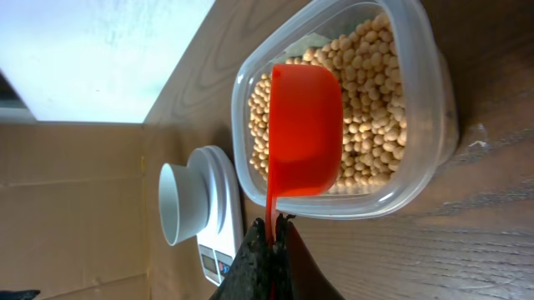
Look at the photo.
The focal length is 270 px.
For a straight-on approach to the scoop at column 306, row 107, what lateral and vertical repositioning does the gripper need first?
1) 1.6 centimeters right and 4.2 centimeters up 2) 1.6 centimeters right and 4.2 centimeters down

1

From the tips of the fingers, how far forward along the approach axis is the scale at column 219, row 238?
1) 23.2 centimeters 2) 13.6 centimeters

1

How far forward must the end effector still travel before its fingertips come level with the scoop?
1) 6.0 centimeters 2) 3.1 centimeters

2

Which side would I find the scale on relative to my fingers, left or right?
1) right 2) left

2

